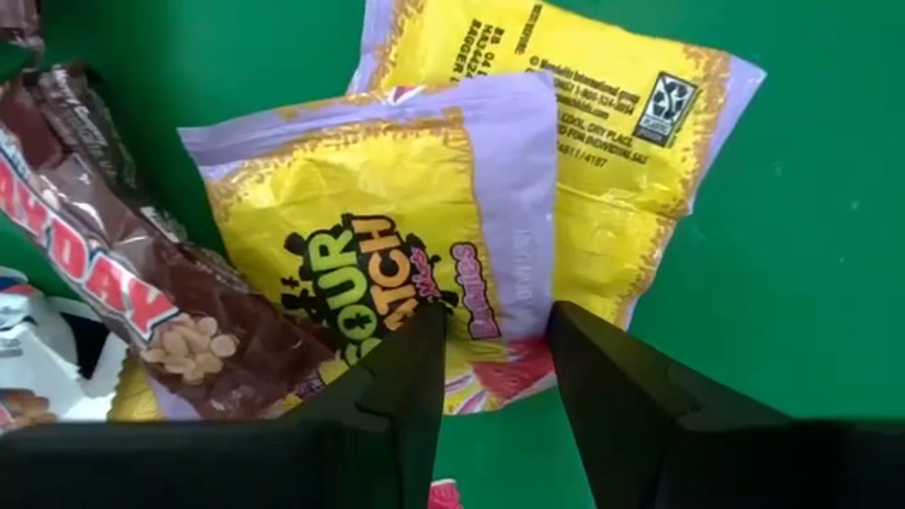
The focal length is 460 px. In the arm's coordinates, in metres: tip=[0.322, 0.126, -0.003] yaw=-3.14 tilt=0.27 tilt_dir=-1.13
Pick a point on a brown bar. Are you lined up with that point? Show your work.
Brown bar: at (122, 296)
Where the gripper would land: (495, 329)
Gap right in the image ≈ -0.071 m
Gap up in the image ≈ 0.012 m
Image right, in the arm's axes = (cos(yaw), sin(yaw)) = (cos(-3.14), sin(-3.14)) = (-1.000, -0.002)
Image up, in the arm's axes = (-sin(yaw), cos(yaw)) = (0.002, -1.000)
Move = gap right × image right + gap up × image up = -0.071 × (-1.000, -0.002) + 0.012 × (0.002, -1.000) = (0.071, -0.012) m
New position = tip + move = (0.322, 0.126) + (0.071, -0.012) = (0.393, 0.114) m
Distance to move = √(0.071² + (-0.012)²) = 0.072 m
Lined up (within 0.02 m)? 0.072 ≥ 0.02, so no
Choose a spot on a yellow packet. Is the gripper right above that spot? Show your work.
Yellow packet: at (382, 276)
Where the gripper would land: (495, 329)
Gap right in the image ≈ -0.024 m
Gap up in the image ≈ 0.015 m
Image right, in the arm's axes = (cos(yaw), sin(yaw)) = (cos(-3.14), sin(-3.14)) = (-1.000, -0.002)
Image up, in the arm's axes = (-sin(yaw), cos(yaw)) = (0.002, -1.000)
Move = gap right × image right + gap up × image up = -0.024 × (-1.000, -0.002) + 0.015 × (0.002, -1.000) = (0.024, -0.015) m
New position = tip + move = (0.322, 0.126) + (0.024, -0.015) = (0.346, 0.111) m
Distance to move = √(0.024² + (-0.015)²) = 0.028 m
Lined up (within 0.02 m)? 0.028 ≥ 0.02, so no
